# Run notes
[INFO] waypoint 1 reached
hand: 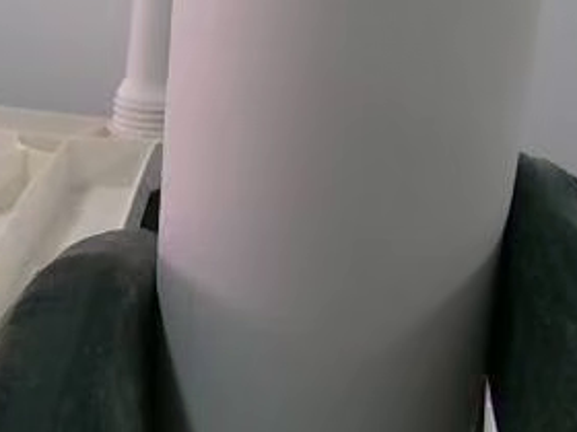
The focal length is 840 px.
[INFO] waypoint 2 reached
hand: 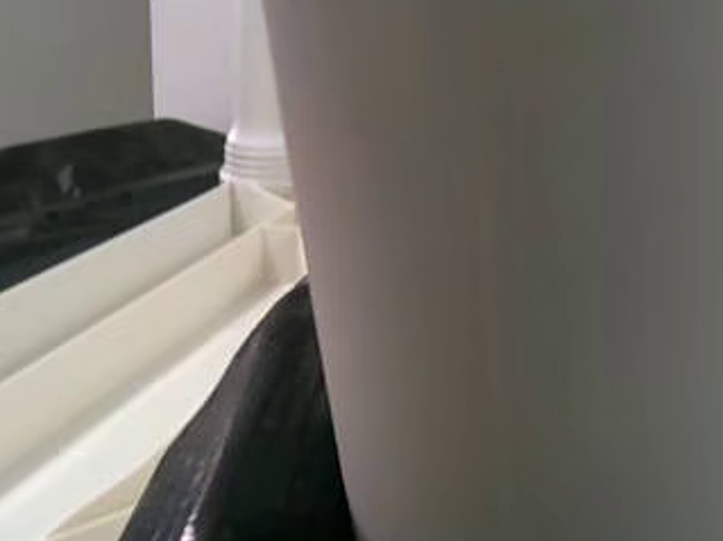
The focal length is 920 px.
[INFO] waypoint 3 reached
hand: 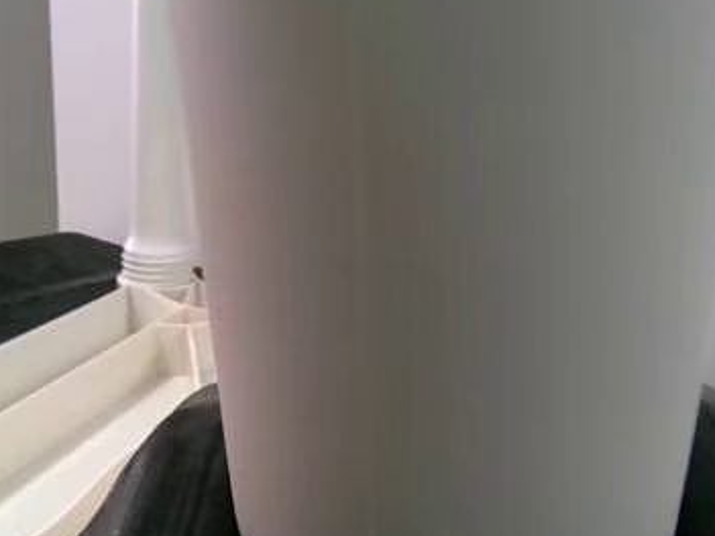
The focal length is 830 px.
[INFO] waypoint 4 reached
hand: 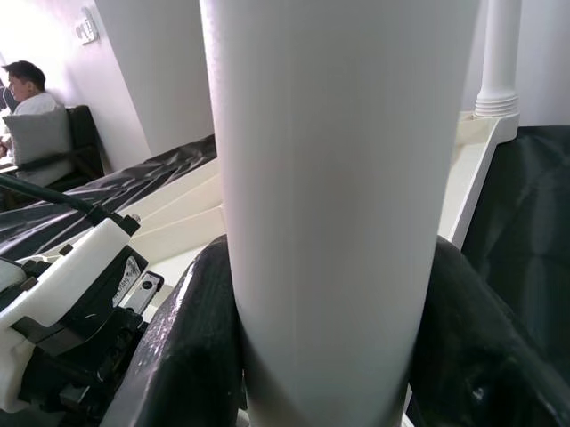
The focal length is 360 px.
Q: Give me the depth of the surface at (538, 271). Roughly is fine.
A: 11 in
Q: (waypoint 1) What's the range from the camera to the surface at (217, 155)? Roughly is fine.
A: 3 in
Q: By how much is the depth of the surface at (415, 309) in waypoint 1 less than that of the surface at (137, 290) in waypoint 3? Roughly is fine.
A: 21 in
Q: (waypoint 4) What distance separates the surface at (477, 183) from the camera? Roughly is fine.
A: 16 in
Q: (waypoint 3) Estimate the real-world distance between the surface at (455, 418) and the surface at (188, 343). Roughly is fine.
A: 21 in
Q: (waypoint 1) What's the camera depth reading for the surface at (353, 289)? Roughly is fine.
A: 3 in
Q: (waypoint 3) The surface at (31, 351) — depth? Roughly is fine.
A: 19 in
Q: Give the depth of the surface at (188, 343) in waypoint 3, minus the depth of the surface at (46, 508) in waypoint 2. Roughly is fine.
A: 9 in
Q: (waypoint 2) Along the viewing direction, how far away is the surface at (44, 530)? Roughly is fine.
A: 13 in
